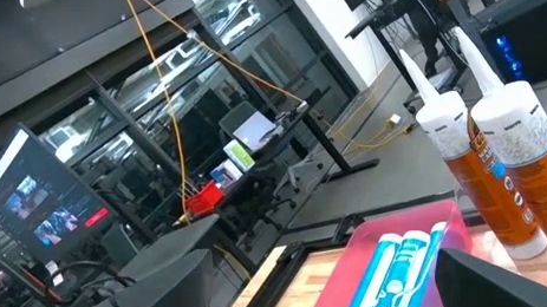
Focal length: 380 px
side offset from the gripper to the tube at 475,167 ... right: 18.5 centimeters
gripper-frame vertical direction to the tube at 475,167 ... down
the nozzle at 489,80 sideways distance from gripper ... right: 15.2 centimeters
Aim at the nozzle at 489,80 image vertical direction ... up
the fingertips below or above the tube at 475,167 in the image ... below
